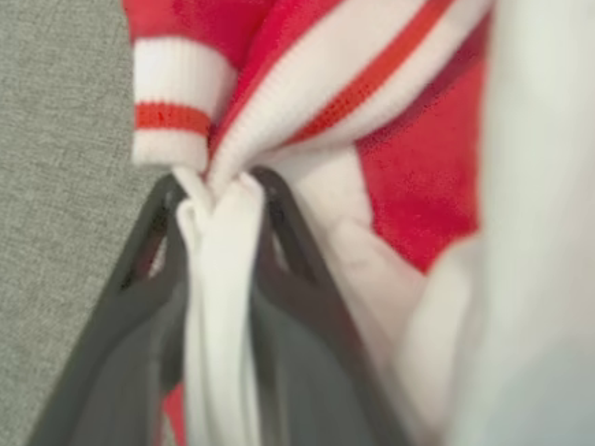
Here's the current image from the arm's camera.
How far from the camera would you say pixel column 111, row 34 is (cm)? 17.9 cm
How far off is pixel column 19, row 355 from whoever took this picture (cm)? 16.8 cm
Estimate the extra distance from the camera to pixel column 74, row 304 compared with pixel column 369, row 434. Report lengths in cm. 9.9 cm
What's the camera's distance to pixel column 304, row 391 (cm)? 6.9 cm
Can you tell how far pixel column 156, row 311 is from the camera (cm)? 7.6 cm
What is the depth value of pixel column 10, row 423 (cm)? 16.6 cm
